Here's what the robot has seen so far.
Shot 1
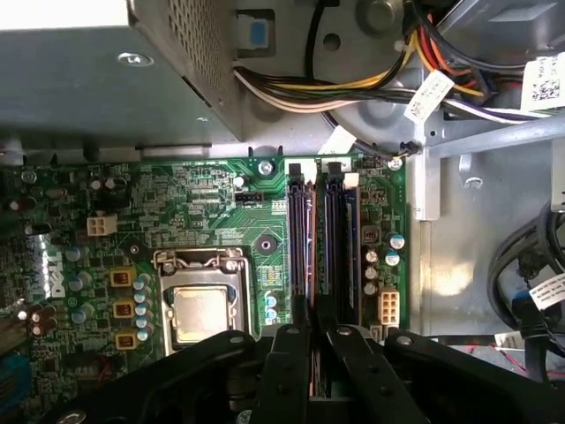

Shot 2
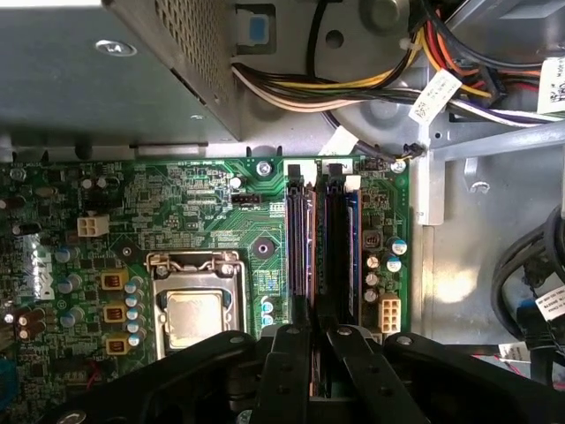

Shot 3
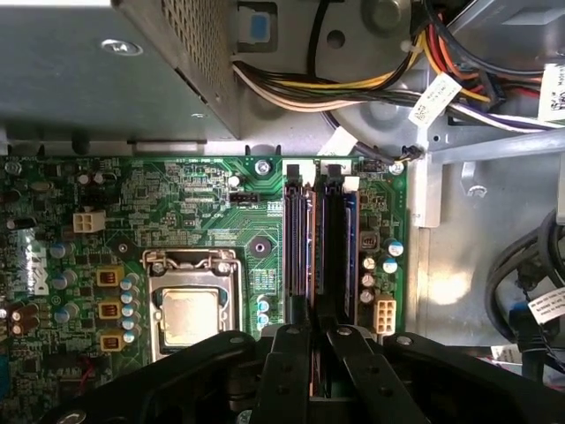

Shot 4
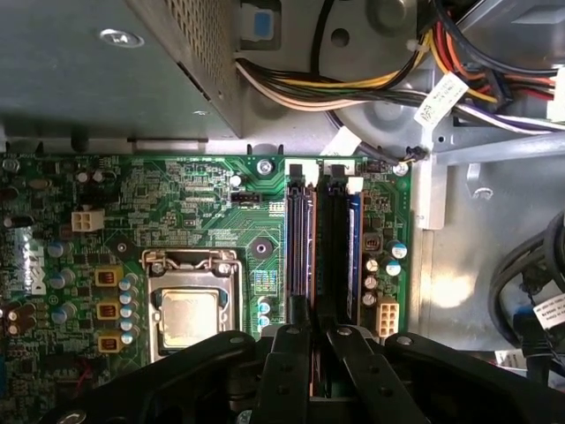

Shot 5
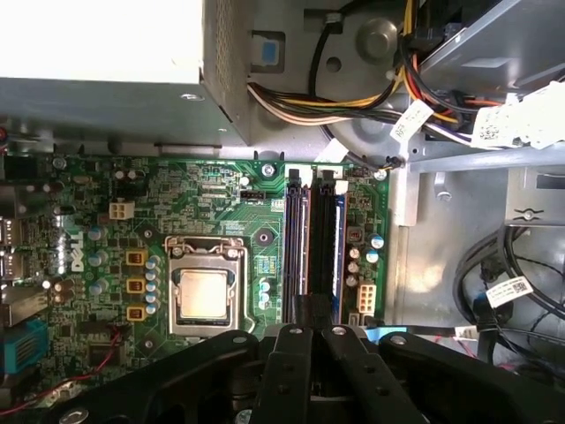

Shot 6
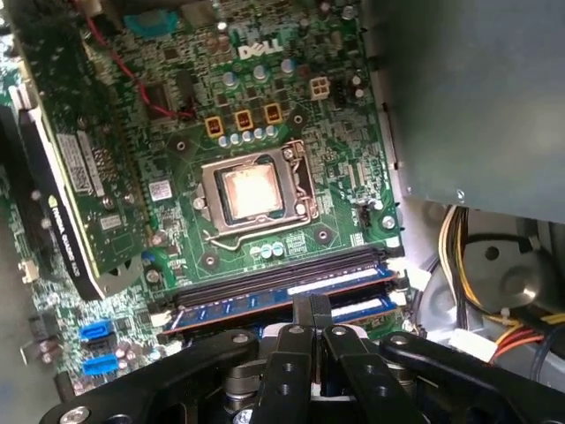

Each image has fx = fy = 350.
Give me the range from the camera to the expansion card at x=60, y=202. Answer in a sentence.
Its depth is about 15.1 centimetres.

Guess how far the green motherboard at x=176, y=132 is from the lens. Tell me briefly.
Looks like 21.7 centimetres.

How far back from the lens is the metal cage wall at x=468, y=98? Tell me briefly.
About 13.7 centimetres.

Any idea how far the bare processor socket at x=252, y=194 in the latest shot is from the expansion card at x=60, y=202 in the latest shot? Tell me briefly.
Estimated: 10.3 centimetres.

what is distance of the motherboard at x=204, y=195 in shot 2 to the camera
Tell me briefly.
Approximately 18.9 centimetres.

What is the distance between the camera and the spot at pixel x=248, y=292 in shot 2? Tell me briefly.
19.3 centimetres.

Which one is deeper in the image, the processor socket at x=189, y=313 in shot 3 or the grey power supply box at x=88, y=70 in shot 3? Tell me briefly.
The processor socket.

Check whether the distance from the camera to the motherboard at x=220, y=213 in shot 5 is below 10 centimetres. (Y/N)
N

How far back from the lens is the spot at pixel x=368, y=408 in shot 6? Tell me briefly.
7.5 centimetres.

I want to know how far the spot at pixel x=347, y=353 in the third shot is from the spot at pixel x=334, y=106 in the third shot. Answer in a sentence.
That's roughly 13.1 centimetres.

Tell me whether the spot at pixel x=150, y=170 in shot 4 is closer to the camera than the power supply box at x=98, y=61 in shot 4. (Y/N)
N

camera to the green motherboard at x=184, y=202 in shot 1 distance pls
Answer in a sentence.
The camera is 19.6 centimetres from the green motherboard at x=184, y=202 in shot 1.

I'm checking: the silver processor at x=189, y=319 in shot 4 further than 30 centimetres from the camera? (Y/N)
N

